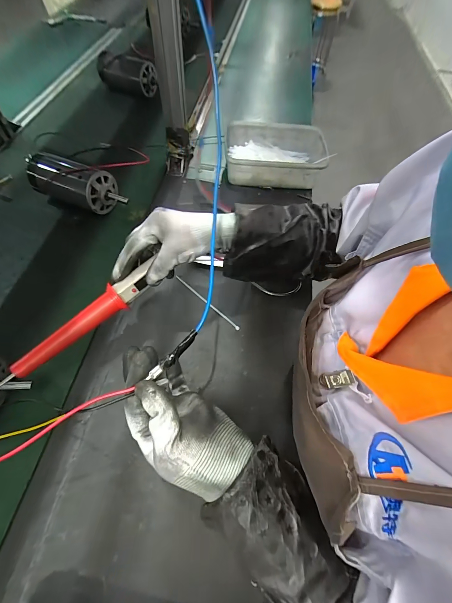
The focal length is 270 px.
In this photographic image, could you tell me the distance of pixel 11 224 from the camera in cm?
52.9

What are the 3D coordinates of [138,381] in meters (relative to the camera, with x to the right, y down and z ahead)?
(-0.080, 0.073, 0.245)

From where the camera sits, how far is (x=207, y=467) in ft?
0.72

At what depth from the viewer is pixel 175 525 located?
0.31 meters

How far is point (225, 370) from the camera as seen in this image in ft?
1.34

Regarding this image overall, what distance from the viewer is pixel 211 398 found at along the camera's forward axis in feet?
1.27

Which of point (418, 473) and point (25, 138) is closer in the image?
point (418, 473)

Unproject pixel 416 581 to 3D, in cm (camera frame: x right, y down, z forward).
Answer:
(9.6, 14.0, 13.5)

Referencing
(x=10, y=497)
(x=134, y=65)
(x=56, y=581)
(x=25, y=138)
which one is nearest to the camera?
(x=56, y=581)

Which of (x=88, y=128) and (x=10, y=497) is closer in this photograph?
(x=10, y=497)

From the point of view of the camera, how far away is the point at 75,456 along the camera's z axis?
0.34 m

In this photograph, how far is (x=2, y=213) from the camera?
546 mm

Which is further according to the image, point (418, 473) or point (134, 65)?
point (134, 65)

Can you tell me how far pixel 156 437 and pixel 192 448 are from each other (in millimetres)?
32

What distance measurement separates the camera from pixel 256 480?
0.739 feet

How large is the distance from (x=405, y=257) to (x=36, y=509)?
469mm

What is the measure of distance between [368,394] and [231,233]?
23.4 centimetres

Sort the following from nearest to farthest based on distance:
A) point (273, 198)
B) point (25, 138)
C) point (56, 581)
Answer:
point (56, 581)
point (273, 198)
point (25, 138)

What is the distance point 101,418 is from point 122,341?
0.11 metres

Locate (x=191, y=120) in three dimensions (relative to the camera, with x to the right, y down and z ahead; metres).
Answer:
(-0.094, -0.497, 0.743)

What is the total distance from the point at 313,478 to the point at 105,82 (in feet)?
3.65

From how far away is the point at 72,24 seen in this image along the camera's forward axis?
1130 mm

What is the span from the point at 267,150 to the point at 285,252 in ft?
1.36
